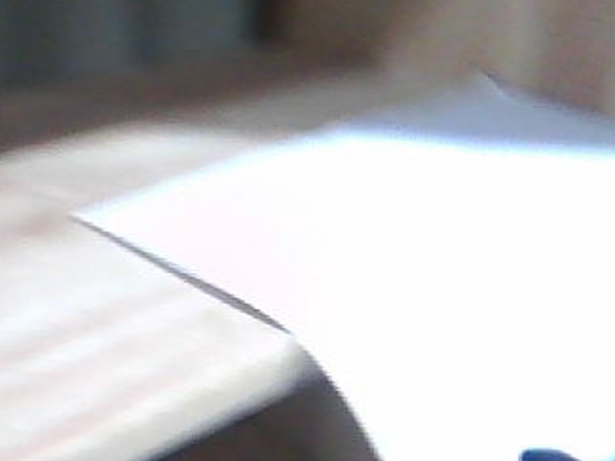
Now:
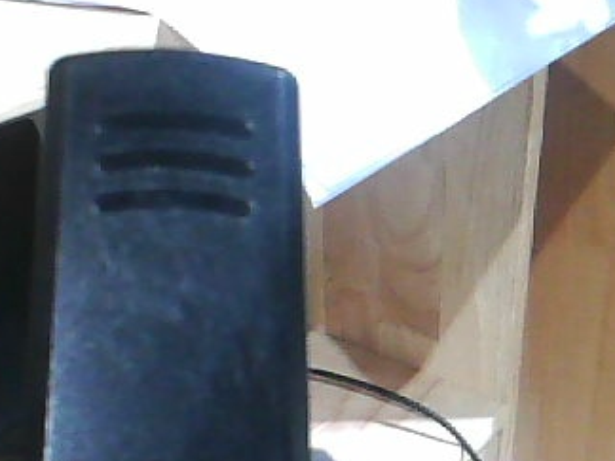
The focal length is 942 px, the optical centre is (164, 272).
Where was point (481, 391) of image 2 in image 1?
out of view
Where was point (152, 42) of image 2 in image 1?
[288, 369]
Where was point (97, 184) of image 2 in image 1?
out of view
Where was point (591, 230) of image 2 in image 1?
out of view
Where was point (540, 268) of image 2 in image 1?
out of view
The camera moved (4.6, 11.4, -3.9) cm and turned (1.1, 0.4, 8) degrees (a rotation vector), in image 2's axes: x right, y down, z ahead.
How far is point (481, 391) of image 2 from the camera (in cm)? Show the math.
In image 1: out of view, so can't triangulate
Depth ≈ 68.6 cm
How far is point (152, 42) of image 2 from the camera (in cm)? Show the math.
In image 1: (288, 369)
Lens distortion: small
Corrected for the turn = (288, 369) rotated by (-1.1, -0.4, -8) degrees = (295, 369)
Shift in y = 369 - 42 = 327 px
Pixels from centre = 369 - 272 = 97 px
Depth = (focal length × move down - pixels from centre × move ahead) / shift = (942 × 11.4 - 97 × (-3.9)) / 327 = (10738.8 - (-378.3)) / 327 = 11117.1 / 327 = 34.0 cm
